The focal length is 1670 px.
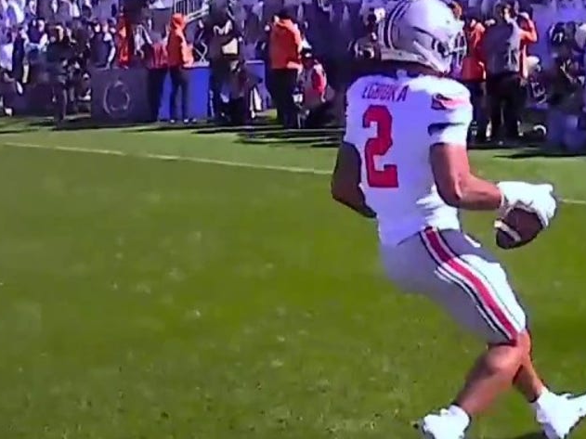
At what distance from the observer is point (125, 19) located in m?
24.5

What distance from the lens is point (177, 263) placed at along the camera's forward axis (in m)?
10.8

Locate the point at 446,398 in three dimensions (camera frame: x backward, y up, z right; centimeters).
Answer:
(-712, -77, 66)

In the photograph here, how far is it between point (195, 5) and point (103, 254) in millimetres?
15202

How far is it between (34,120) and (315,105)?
587 cm

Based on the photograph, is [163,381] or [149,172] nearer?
[163,381]

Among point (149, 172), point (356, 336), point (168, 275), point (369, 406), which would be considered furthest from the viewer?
point (149, 172)

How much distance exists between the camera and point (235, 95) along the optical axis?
2161cm

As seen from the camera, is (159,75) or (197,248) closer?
(197,248)

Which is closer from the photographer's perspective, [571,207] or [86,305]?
[86,305]

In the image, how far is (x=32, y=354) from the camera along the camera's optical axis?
327 inches

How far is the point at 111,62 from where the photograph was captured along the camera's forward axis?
965 inches

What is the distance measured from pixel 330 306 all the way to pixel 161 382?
1807 millimetres

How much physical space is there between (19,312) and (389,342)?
225 cm

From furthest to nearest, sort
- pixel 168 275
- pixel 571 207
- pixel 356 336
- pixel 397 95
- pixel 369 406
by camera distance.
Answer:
pixel 571 207
pixel 168 275
pixel 356 336
pixel 369 406
pixel 397 95

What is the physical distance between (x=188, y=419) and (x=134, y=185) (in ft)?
27.4

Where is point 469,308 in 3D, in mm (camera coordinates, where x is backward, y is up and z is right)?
(-5777, -310, 613)

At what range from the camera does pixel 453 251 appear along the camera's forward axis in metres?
5.75

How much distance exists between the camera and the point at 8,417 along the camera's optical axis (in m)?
7.08

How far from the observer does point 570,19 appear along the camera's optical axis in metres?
19.5

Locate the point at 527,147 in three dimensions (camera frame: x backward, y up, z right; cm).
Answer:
(-1718, 76, 243)

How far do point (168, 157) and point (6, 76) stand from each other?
9.34 meters

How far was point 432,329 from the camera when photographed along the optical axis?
850cm
